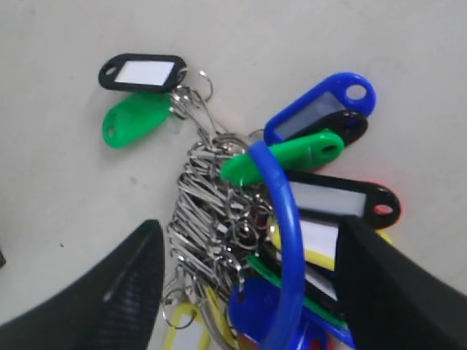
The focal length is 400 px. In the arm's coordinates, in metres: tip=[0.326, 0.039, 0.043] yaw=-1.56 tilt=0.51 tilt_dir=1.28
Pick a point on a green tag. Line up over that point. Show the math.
Green tag: pixel (142, 112)
Going straight down, the gripper lands at: (295, 204)
Error right in the picture ≈ -0.084 m
Error up in the picture ≈ 0.028 m
Picture right, in the arm's axes = (cos(yaw), sin(yaw)) = (cos(-1.56), sin(-1.56)) = (0.011, -1.000)
Picture up, in the arm's axes = (-sin(yaw), cos(yaw)) = (1.000, 0.011)
Move = error right * picture right + error up * picture up = -0.084 * (0.011, -1.000) + 0.028 * (1.000, 0.011) = (0.027, 0.084) m
New position = tip + move = (0.326, 0.039) + (0.027, 0.084) = (0.353, 0.123) m
Distance to move = sqrt(0.027^2 + 0.084^2) = 0.088 m
Lined up before moving (within 0.02 m)? 0.088 >= 0.02, so no
